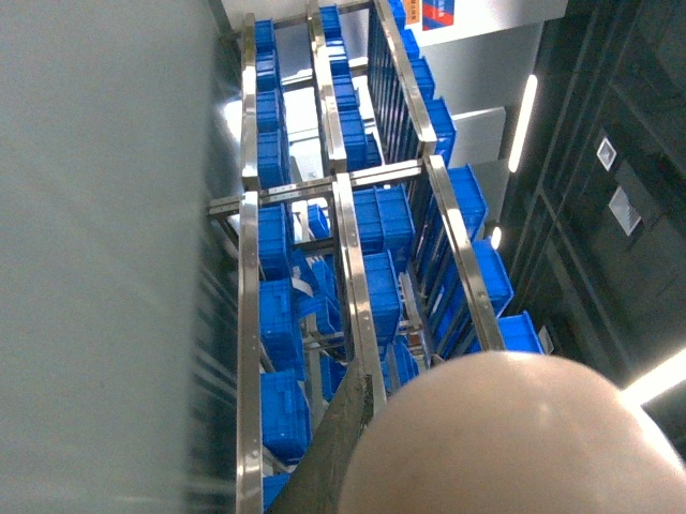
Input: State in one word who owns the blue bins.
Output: Unknown
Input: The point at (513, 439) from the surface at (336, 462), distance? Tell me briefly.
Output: 0.036m
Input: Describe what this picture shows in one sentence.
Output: A tilted view of a room with metal racks full of blue bins, partly blocked by a large grey surface on the left and a blurry, rounded pale object at the bottom right.
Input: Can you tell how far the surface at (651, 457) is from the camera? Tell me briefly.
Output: 0.072m.
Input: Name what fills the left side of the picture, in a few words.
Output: A plain grey surface
